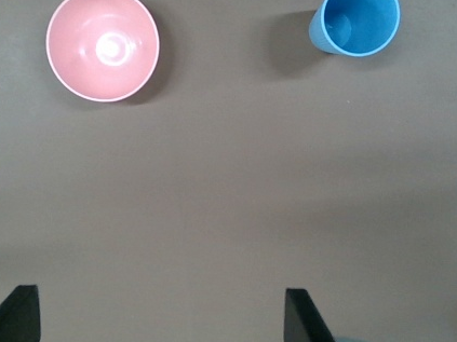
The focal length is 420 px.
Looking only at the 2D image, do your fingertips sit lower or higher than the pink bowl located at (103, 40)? lower
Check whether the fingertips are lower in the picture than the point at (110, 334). no
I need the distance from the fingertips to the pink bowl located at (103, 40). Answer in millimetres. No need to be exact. 434 mm
